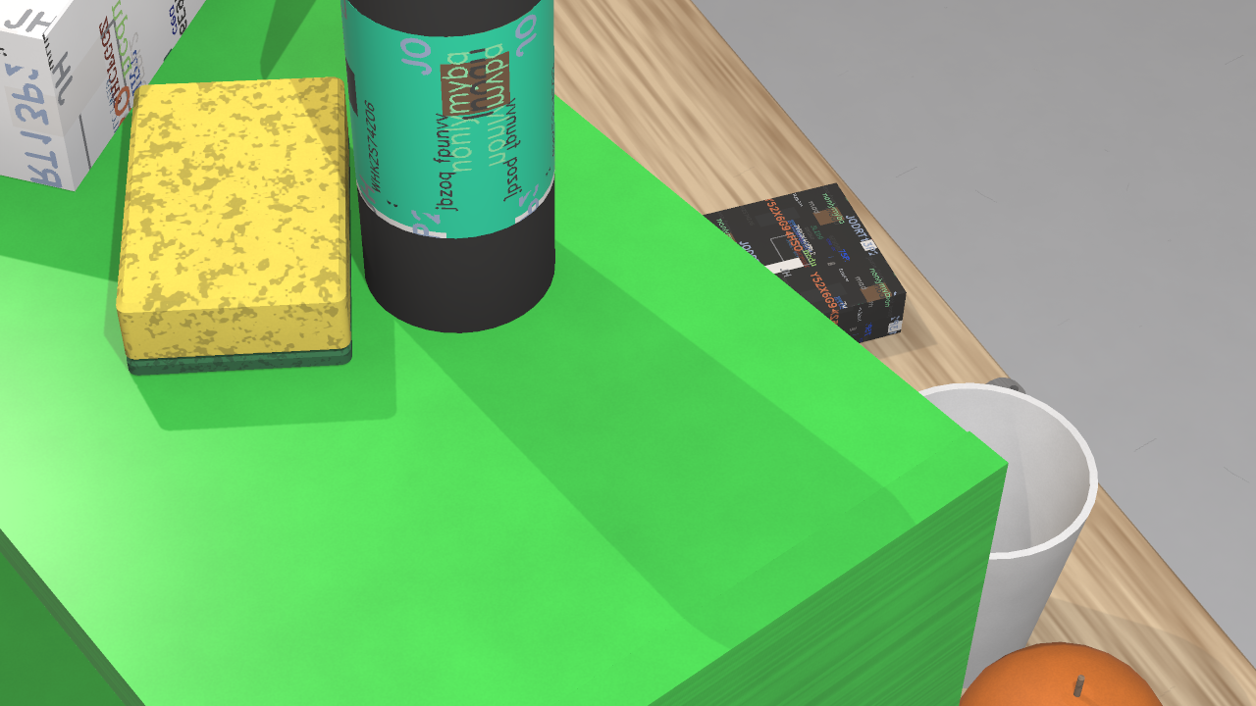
Input: Please tell me the depth of pixel (794, 254) as seen from the camera.
Output: It's roughly 107.2cm from the lens.
Input: How far is the sponge @ (236, 227) from me, looking through this camera?
Output: The camera is 70.8cm from the sponge @ (236, 227).
Input: Pixel (818, 69) is further than pixel (566, 562) by how much?
Output: Around 175.3cm deeper.
Input: Pixel (956, 122) nearer to the lens than pixel (113, 440)?
Output: Nope.
Input: Is it more than 40cm from the camera to pixel (596, 392)?
Output: Yep.
Input: What's the distance from my viewpoint to pixel (408, 363)?
Output: 71.1cm or so.
Input: How far would I have to move to get from the sponge @ (236, 227) to pixel (566, 562) in a straight line?
Output: Around 14.7cm, point to point.
